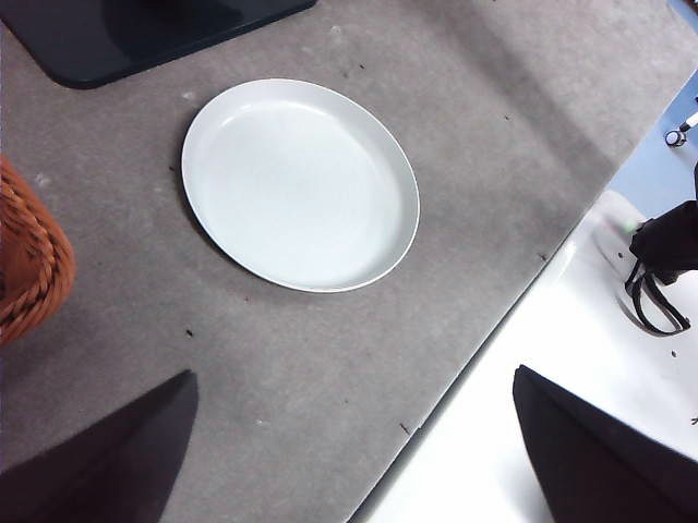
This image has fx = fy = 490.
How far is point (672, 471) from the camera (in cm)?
7.5
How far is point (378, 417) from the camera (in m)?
0.344
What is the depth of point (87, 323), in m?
0.297
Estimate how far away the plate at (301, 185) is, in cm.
37.0
